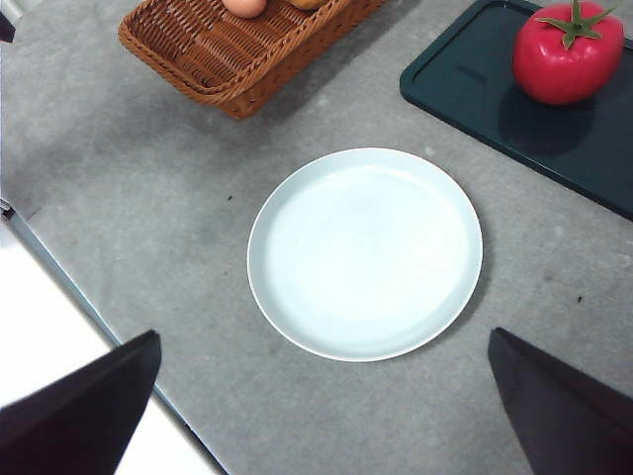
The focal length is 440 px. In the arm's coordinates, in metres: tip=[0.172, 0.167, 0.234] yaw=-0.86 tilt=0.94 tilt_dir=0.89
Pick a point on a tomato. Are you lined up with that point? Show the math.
Tomato: pixel (566, 54)
Spot straight below the gripper: (398, 443)
Offset right in the picture: about 0.154 m
Offset up in the picture: about 0.258 m
Picture right, in the arm's axes = (cos(yaw), sin(yaw)) = (cos(-0.86), sin(-0.86)) = (0.652, -0.758)
Picture up, in the arm's axes = (-sin(yaw), cos(yaw)) = (0.758, 0.652)
Move = offset right * picture right + offset up * picture up = 0.154 * (0.652, -0.758) + 0.258 * (0.758, 0.652) = (0.296, 0.051) m
Goal = tip + move = (0.172, 0.167) + (0.296, 0.051) = (0.468, 0.218) m
Length of the move = sqrt(0.296^2 + 0.051^2) = 0.300 m
Lined up (within 0.02 m)? 0.300 >= 0.02, so no
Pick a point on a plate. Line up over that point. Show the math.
Plate: pixel (365, 252)
Spot straight below the gripper: (398, 443)
Offset right in the picture: about -0.014 m
Offset up in the picture: about 0.140 m
Picture right, in the arm's axes = (cos(yaw), sin(yaw)) = (cos(-0.86), sin(-0.86)) = (0.652, -0.758)
Picture up, in the arm's axes = (-sin(yaw), cos(yaw)) = (0.758, 0.652)
Move = offset right * picture right + offset up * picture up = -0.014 * (0.652, -0.758) + 0.140 * (0.758, 0.652) = (0.097, 0.102) m
Goal = tip + move = (0.172, 0.167) + (0.097, 0.102) = (0.269, 0.269) m
Length of the move = sqrt(0.097^2 + 0.102^2) = 0.141 m
Lined up to begin with (within 0.02 m)? 0.141 >= 0.02, so no
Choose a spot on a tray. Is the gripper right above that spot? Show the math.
Tray: pixel (475, 89)
Spot straight below the gripper: (398, 443)
Offset right in the picture: about 0.095 m
Offset up in the picture: about 0.296 m
Picture right, in the arm's axes = (cos(yaw), sin(yaw)) = (cos(-0.86), sin(-0.86)) = (0.652, -0.758)
Picture up, in the arm's axes = (-sin(yaw), cos(yaw)) = (0.758, 0.652)
Move = offset right * picture right + offset up * picture up = 0.095 * (0.652, -0.758) + 0.296 * (0.758, 0.652) = (0.286, 0.121) m
Goal = tip + move = (0.172, 0.167) + (0.286, 0.121) = (0.458, 0.288) m
Length of the move = sqrt(0.286^2 + 0.121^2) = 0.311 m
Lined up (within 0.02 m)? 0.311 >= 0.02, so no
